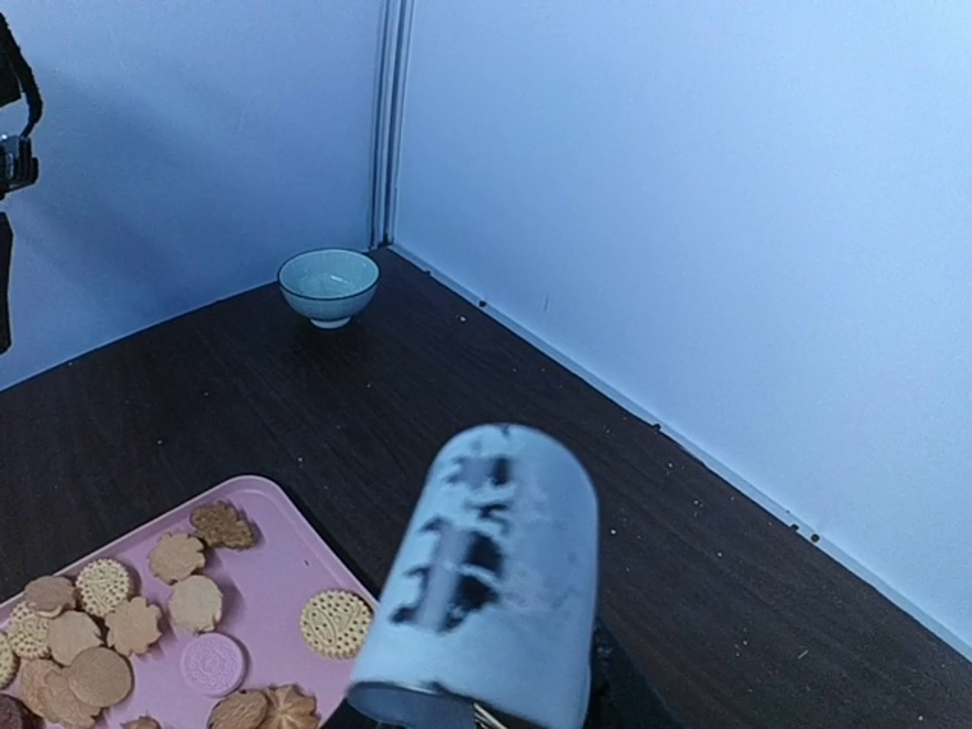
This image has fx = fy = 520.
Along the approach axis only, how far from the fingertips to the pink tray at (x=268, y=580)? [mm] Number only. 163
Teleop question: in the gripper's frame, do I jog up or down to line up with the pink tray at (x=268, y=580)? down
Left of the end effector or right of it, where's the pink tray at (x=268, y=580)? left
